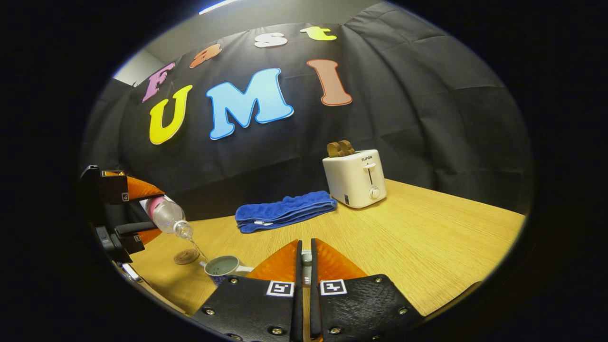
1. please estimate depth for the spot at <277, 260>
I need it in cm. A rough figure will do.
About 9 centimetres.
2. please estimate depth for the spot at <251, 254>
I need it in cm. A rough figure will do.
About 27 centimetres.
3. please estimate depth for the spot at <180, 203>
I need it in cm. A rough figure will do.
About 55 centimetres.
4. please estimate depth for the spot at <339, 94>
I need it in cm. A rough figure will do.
About 62 centimetres.
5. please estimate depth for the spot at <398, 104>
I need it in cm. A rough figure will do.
About 55 centimetres.
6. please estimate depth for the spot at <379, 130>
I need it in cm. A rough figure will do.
About 64 centimetres.
